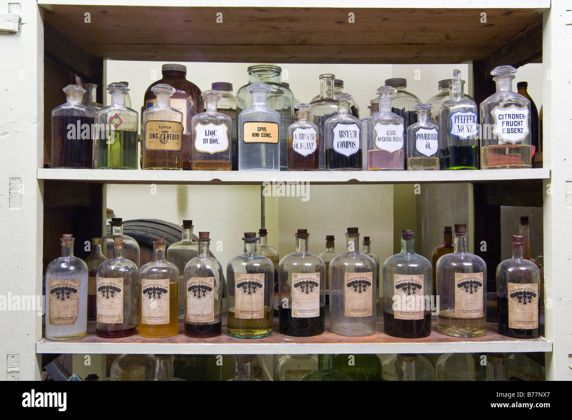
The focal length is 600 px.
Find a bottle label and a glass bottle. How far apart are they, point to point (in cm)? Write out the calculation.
Bottle label: pixel (358, 294), depth ~ 133.9 cm
Glass bottle: pixel (461, 291), depth ~ 134.0 cm
Offset across the image ~ 23.3 cm
Depth offset = 134.0 - 133.9 = 0.1 cm
Total distance = sqrt(offset across the image**2 + depth offset**2) = sqrt(23.3**2 + 0.1**2) = 23.3 cm
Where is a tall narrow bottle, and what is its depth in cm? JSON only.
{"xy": [66, 294], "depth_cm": 129.8}
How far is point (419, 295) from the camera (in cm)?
133.7
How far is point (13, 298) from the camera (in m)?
1.237
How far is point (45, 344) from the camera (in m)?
1.252
